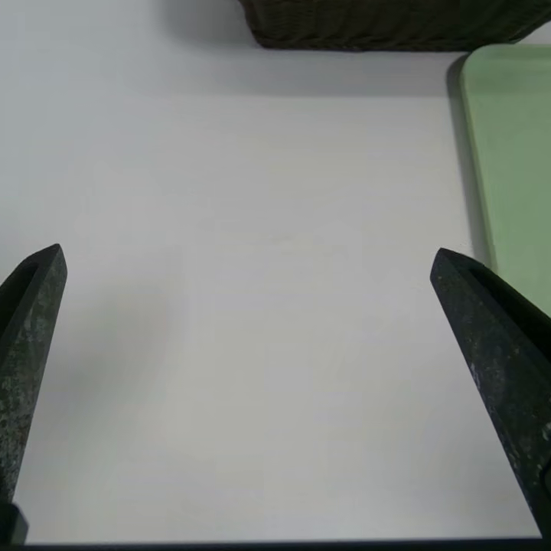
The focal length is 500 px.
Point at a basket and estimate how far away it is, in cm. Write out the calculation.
Pixel: (417, 25)
Edges: (249, 25), (540, 25)
Size in pixels = 540 - 249 = 291 px
Actual size ≈ 22.4 cm
Depth = focal length * actual size / size in pixels = 500 * 22.4 / 291 = 38.5 cm
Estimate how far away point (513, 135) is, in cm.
38.8
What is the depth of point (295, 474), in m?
0.309
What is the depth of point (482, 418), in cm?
31.5
